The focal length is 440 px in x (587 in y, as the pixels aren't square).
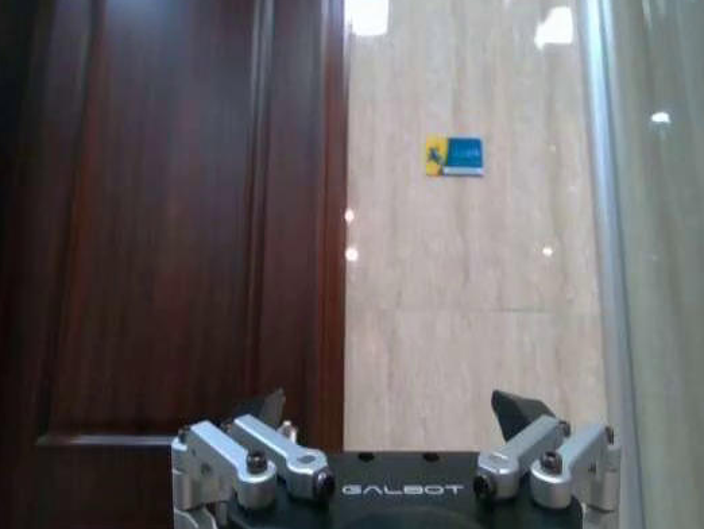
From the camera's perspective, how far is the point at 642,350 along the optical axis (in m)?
0.74

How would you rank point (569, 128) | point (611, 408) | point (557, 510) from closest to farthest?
point (557, 510), point (611, 408), point (569, 128)

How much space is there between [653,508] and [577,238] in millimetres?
369

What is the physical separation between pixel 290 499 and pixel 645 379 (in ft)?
2.64

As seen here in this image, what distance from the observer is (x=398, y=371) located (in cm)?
80.4

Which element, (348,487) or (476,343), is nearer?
(348,487)

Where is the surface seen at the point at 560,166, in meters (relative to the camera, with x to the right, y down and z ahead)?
(0.419, -0.147, 0.863)

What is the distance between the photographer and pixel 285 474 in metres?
0.12

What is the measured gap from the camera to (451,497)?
4.64 inches

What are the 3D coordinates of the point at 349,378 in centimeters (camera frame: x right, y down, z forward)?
(-0.3, 15.6, 80.4)

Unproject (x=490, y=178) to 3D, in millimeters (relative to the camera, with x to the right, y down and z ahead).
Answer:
(275, -128, 859)

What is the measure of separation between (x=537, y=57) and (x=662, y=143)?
27.1cm

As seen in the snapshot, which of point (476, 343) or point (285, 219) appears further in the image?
point (285, 219)

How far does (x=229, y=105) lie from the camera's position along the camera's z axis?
3.253 ft

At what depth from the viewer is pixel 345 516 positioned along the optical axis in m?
0.11

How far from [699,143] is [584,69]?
0.24 meters

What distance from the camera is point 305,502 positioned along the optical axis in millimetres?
120

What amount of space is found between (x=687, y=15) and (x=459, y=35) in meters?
0.42

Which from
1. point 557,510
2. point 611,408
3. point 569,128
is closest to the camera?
point 557,510

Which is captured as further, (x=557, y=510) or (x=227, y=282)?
(x=227, y=282)

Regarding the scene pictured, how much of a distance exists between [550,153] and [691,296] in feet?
1.03

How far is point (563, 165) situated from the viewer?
2.832 ft

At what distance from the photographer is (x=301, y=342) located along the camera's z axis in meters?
0.91
